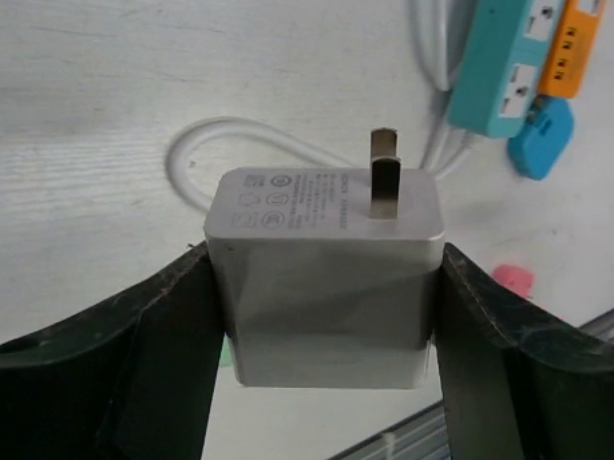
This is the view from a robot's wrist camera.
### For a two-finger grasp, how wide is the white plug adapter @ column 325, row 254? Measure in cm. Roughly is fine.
5 cm

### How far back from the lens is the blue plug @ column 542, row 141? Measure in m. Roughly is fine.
0.42 m

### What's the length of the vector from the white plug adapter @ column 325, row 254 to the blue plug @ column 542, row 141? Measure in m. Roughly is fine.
0.35 m

